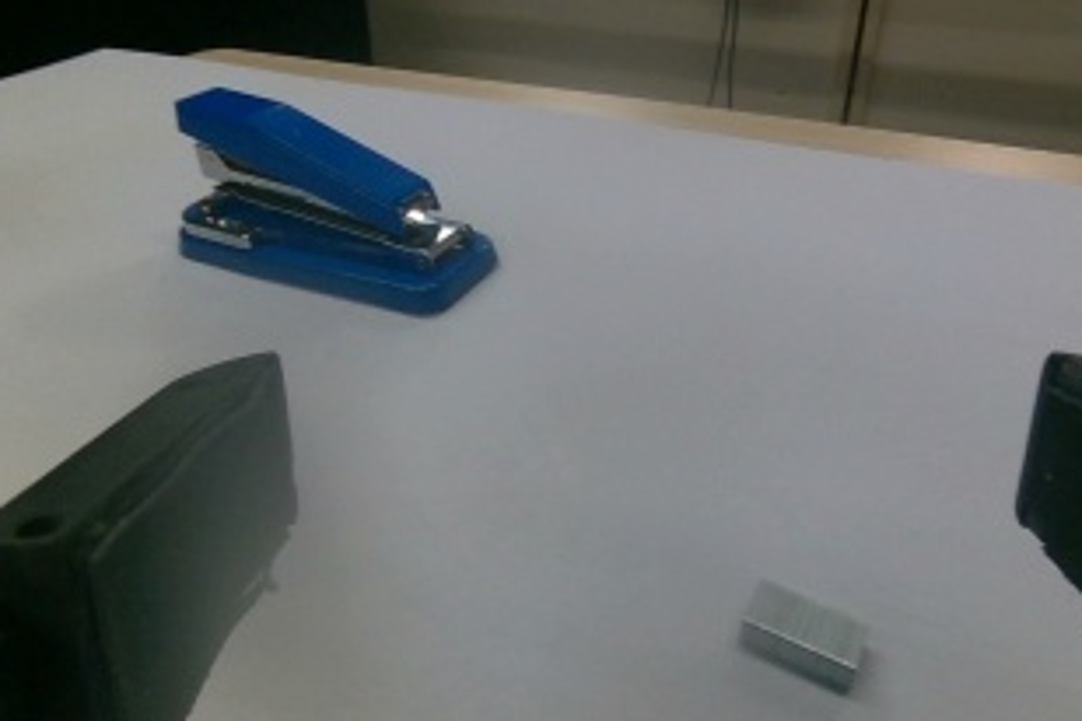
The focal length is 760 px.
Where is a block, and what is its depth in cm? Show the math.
Pixel: (803, 631)
Edges: (789, 671), (821, 604)
Apparent size = √((821 - 789)² + (671 - 604)²) = 74 px
Physical size ≈ 1.5 cm
Distance = focal length × physical size / apparent size = 760 × 1.5 / 74 = 15.4 cm
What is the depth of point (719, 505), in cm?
19.8
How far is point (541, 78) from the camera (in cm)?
158.2
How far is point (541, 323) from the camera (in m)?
0.27
